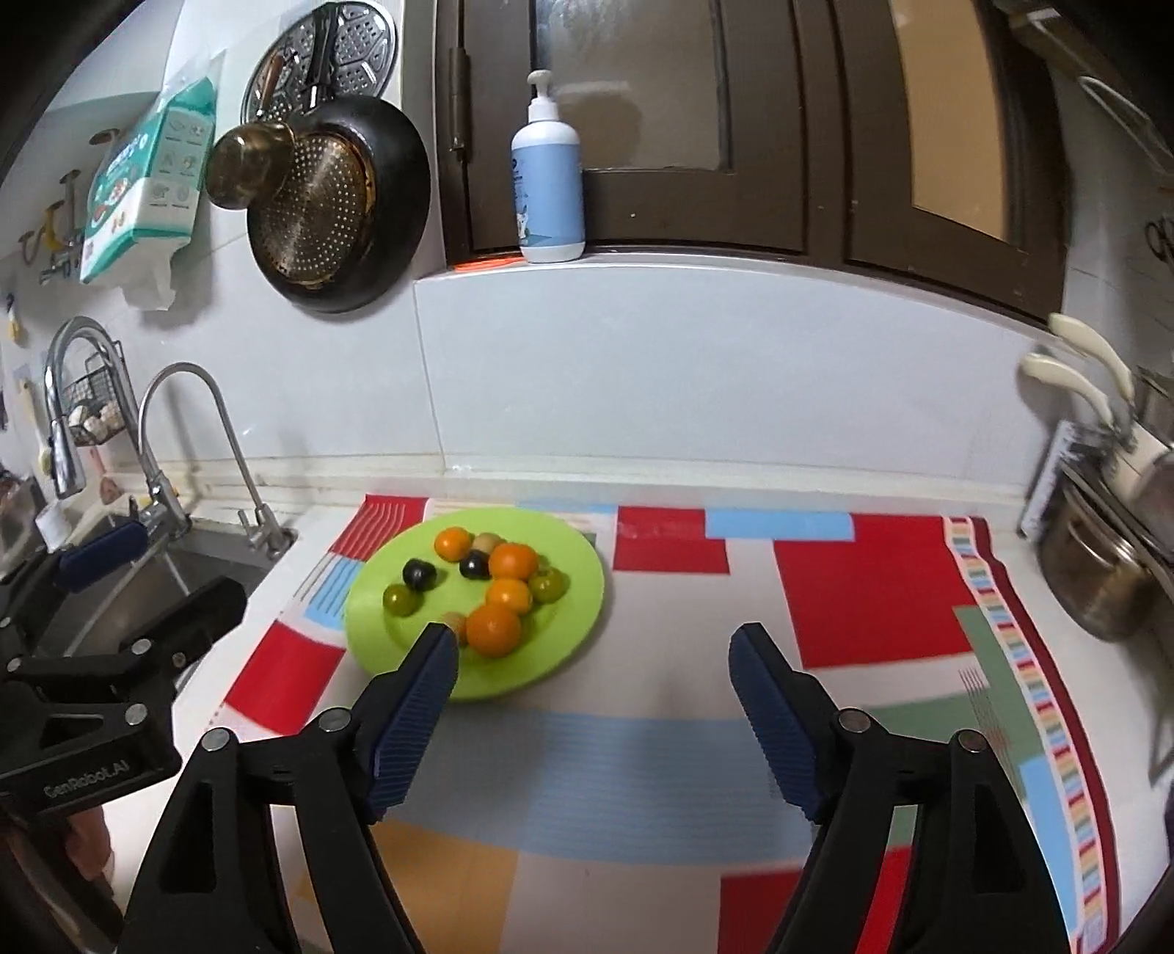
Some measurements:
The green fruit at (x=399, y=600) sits 33.4 cm from the camera.
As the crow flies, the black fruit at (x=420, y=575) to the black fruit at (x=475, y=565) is 4.8 cm.
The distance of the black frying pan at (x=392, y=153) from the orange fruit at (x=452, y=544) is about 34.9 cm.
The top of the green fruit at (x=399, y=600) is 2.5 cm above the countertop.
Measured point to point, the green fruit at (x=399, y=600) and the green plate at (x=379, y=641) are 3.9 cm apart.
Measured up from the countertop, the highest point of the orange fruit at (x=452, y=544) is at 3.0 cm.
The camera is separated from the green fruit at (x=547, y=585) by 34.4 cm.
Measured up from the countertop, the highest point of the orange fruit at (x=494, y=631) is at 3.9 cm.
